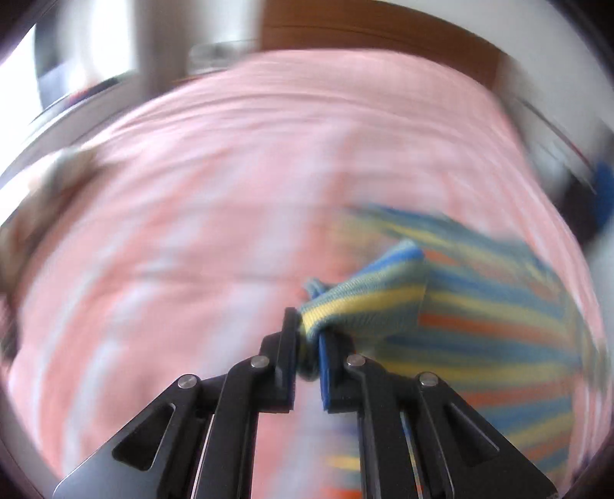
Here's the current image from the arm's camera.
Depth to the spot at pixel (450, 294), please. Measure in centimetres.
20.0
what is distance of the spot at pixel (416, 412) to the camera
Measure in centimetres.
5.5
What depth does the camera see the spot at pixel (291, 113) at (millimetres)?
439
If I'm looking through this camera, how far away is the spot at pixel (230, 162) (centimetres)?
30.1
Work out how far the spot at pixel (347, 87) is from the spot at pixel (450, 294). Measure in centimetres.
79.9
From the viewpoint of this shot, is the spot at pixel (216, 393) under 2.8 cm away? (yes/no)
No.
